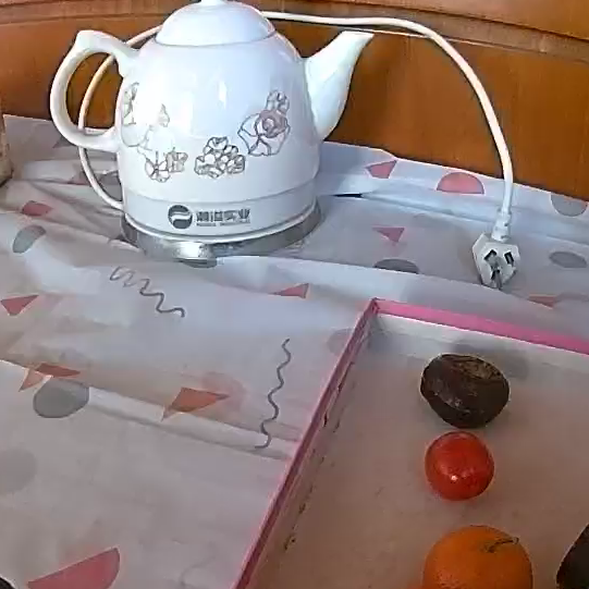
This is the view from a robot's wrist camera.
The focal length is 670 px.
If the two vertical halves of the frame changed places, would the small red fruit at (456,464) be found to the left of the centre line?
Answer:
yes
Does a push to the right in the image carry the white teapot at (221,130) toward or away from the small red fruit at (456,464)?
Answer:
toward
If someone wrongly assumed the small red fruit at (456,464) and the white teapot at (221,130) were equally far from the camera, would they underestimate or overestimate how big the small red fruit at (456,464) is compared with the white teapot at (221,130)?
Answer:
overestimate
